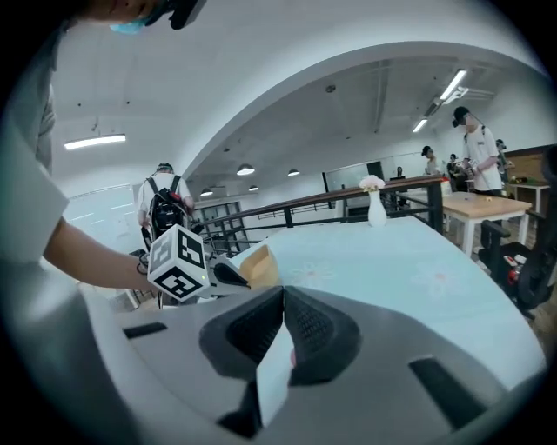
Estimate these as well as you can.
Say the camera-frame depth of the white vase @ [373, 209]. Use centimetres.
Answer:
65.2 cm.
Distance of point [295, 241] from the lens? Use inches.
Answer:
30.4 in.
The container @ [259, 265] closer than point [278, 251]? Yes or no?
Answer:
Yes.
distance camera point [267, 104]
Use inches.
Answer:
46.4 in.
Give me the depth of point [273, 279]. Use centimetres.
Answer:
31.2 cm.
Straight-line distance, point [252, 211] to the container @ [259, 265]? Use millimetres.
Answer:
1174 mm.
